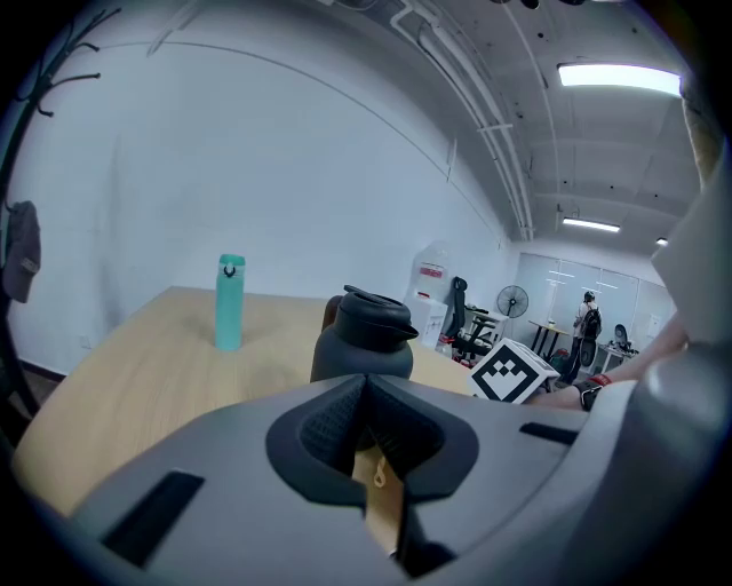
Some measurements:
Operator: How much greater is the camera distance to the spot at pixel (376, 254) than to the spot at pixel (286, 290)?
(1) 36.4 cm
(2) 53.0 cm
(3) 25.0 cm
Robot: 1
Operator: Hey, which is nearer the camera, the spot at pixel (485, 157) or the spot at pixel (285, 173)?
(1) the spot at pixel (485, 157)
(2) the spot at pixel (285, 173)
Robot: 2
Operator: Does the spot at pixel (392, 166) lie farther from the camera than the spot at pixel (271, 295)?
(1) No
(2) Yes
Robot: 2
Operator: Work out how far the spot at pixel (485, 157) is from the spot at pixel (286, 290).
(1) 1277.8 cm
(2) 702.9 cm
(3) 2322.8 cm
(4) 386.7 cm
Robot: 4
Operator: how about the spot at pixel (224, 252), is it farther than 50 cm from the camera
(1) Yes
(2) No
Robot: 1
